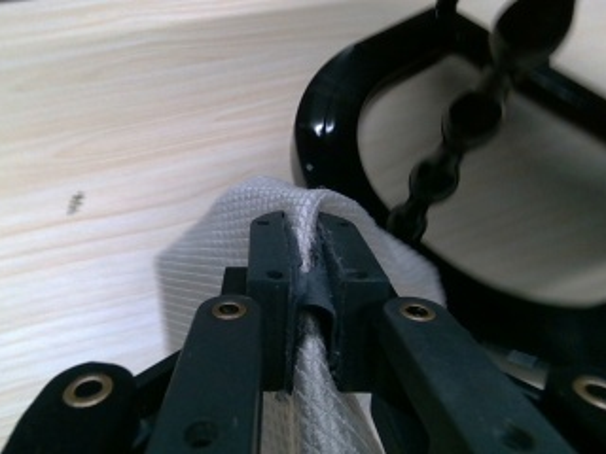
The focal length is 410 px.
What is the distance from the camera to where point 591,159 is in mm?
284

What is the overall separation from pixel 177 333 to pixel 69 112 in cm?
17.3

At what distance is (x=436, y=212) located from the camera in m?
0.244

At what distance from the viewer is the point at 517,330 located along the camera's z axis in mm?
199

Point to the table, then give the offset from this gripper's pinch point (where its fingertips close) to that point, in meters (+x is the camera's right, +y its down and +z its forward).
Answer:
(36, 142), offset (-0.161, -0.059, 0.121)

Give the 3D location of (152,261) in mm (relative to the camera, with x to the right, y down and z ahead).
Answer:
(-77, 18, 203)

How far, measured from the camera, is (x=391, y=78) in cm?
29.4

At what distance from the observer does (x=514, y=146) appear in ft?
0.924

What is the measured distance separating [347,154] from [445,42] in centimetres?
14.7

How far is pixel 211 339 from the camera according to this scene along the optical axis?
0.211 feet

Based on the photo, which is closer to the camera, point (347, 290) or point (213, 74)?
point (347, 290)

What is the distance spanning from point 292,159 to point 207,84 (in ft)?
0.293

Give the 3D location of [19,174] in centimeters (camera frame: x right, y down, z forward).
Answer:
(-16.3, -3.0, 22.1)

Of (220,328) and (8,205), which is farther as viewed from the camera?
(8,205)

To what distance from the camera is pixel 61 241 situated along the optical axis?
7.99 inches

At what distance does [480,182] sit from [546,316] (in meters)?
0.091

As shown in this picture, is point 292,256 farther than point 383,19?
No

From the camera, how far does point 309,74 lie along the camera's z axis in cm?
29.9
